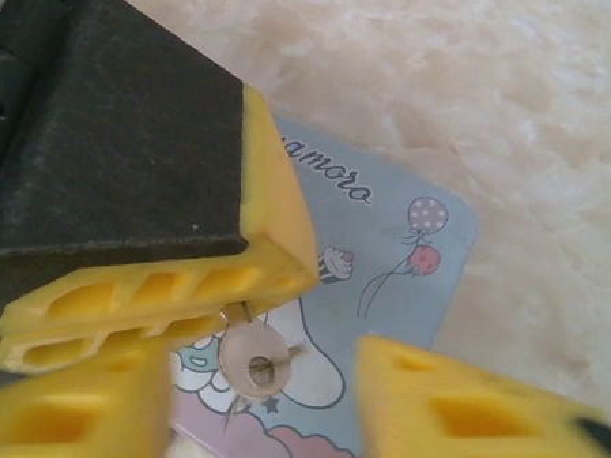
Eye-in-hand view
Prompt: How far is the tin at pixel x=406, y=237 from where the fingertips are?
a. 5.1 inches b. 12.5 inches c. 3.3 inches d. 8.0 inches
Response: a. 5.1 inches

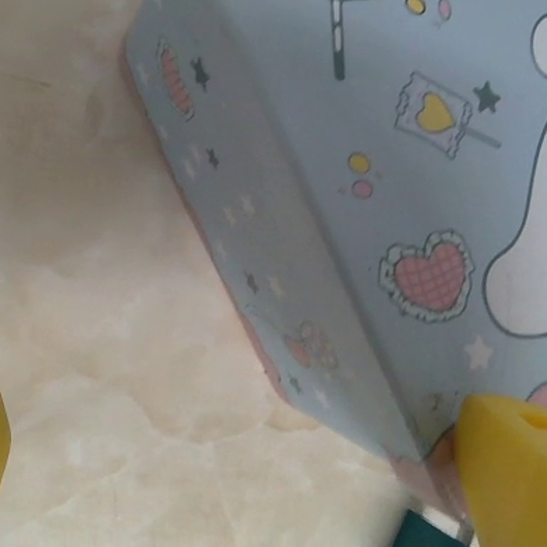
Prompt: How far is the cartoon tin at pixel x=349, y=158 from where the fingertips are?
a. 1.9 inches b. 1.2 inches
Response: a. 1.9 inches

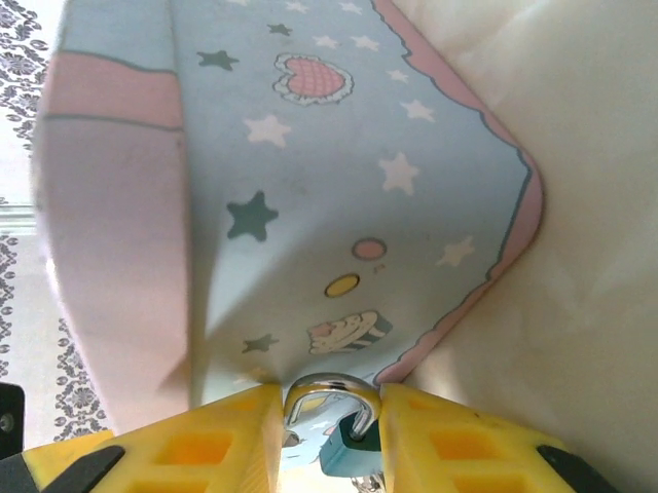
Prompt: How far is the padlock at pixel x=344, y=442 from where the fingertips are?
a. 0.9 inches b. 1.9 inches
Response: a. 0.9 inches

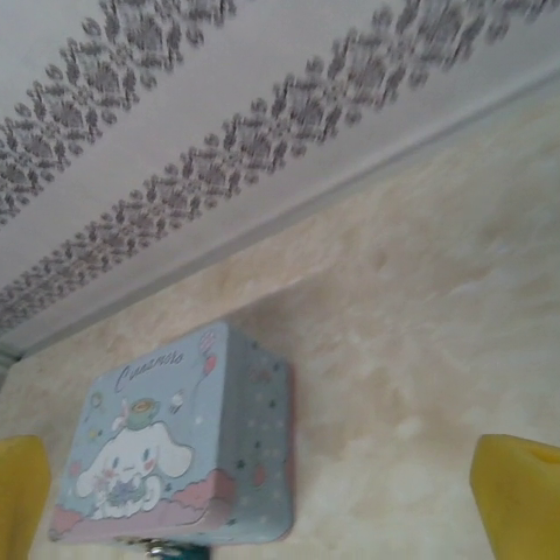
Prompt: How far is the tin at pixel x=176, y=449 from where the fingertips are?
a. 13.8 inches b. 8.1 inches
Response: b. 8.1 inches

